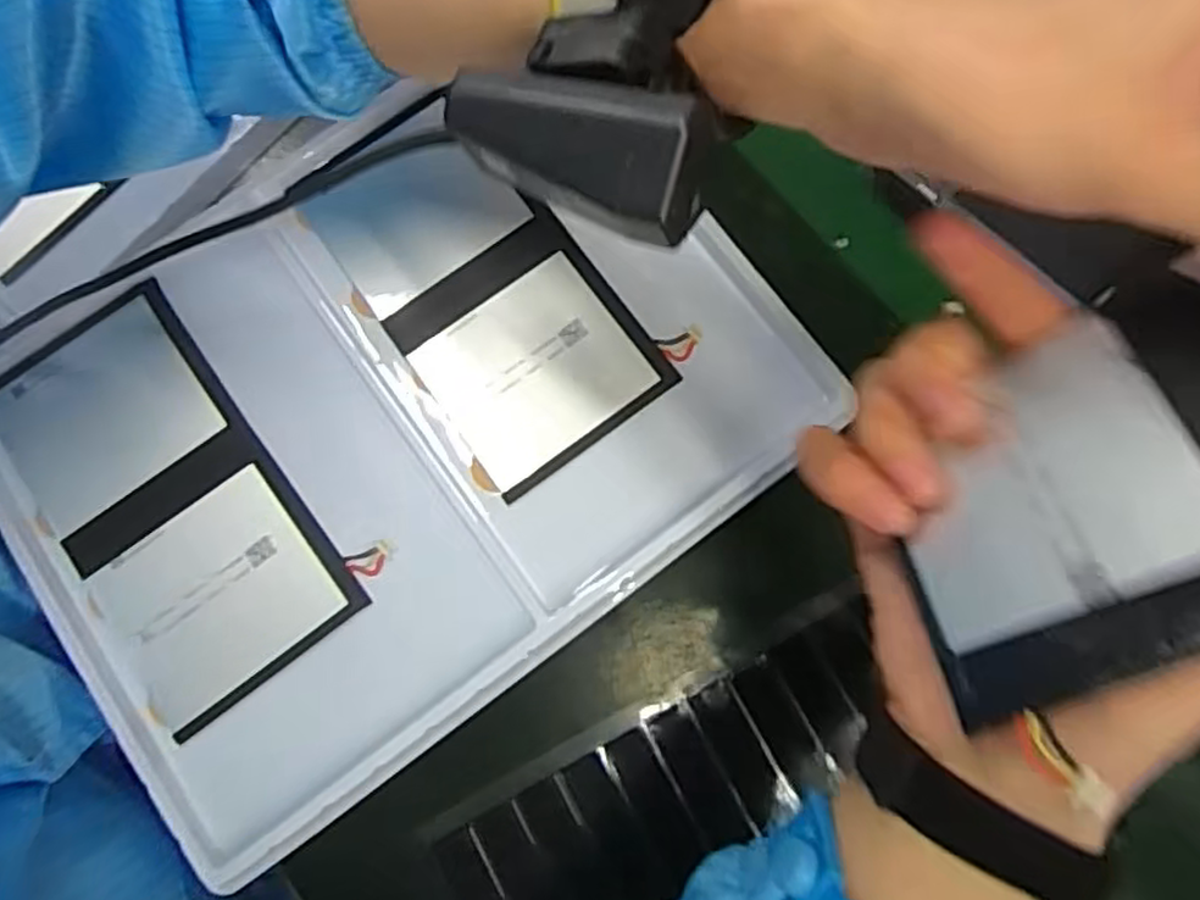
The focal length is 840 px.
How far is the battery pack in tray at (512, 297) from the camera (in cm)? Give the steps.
Opposite edges: (370, 153), (585, 449)
Real size ~ 16.1 cm
Size in pixels = sqrt((585 - 370)**2 + (449 - 153)**2) = 366 px
Distance from the camera = focal length * real size / size in pixels = 840 * 16.1 / 366 = 37.0 cm
